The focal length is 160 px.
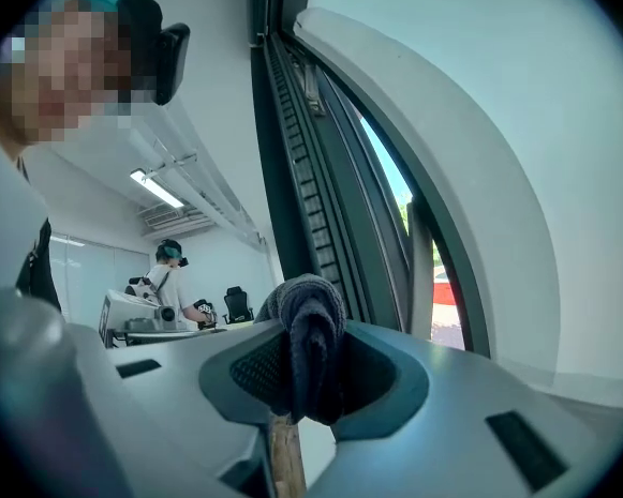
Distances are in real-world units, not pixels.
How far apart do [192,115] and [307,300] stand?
27.91 inches

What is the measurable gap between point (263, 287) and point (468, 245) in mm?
3535

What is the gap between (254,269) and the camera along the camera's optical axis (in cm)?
336.4

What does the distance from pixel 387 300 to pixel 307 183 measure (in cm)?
12.7

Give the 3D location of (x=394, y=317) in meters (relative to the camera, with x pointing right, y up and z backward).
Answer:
(0.079, -0.067, -0.139)

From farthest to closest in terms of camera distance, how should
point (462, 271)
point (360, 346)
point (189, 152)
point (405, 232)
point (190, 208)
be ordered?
point (190, 208)
point (189, 152)
point (405, 232)
point (462, 271)
point (360, 346)

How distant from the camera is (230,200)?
155.7 centimetres

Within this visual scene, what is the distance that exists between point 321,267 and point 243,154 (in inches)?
31.47

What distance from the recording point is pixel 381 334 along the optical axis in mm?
70

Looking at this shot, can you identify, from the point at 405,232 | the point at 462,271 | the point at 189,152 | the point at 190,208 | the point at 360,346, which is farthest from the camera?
the point at 190,208

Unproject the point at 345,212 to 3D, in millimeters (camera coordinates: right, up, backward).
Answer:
(28, 29, -127)

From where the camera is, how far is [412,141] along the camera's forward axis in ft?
0.449

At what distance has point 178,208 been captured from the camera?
8.653 ft

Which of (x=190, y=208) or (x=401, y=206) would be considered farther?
(x=190, y=208)

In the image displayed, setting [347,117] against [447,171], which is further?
[347,117]

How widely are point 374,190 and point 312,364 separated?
0.618ft

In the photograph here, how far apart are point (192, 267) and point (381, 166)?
4080mm

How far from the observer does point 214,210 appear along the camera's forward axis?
1576 millimetres

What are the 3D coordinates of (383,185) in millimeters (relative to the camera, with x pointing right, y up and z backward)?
(91, 80, -185)

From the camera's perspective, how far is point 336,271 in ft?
0.411

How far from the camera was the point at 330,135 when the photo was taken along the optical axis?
164 mm

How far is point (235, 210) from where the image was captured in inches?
70.79

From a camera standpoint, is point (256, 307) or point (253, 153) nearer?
point (253, 153)
